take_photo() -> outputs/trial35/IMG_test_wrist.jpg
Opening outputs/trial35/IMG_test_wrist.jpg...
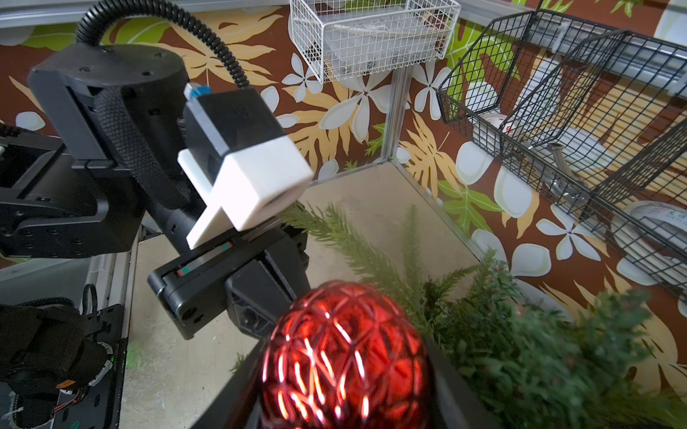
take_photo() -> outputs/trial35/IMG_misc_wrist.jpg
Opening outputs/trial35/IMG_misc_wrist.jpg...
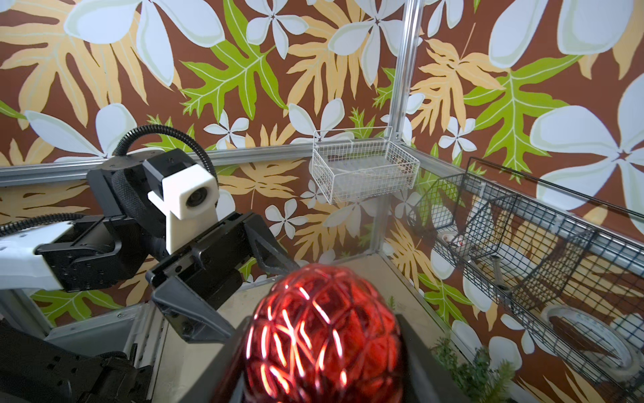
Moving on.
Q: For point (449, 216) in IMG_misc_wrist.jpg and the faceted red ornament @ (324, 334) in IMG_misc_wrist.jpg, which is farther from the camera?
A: point (449, 216) in IMG_misc_wrist.jpg
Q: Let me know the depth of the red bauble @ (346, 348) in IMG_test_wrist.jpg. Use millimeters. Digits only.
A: 65
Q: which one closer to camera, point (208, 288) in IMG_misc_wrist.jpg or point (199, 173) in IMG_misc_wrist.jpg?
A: point (199, 173) in IMG_misc_wrist.jpg
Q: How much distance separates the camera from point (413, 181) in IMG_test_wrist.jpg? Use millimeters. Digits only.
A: 724
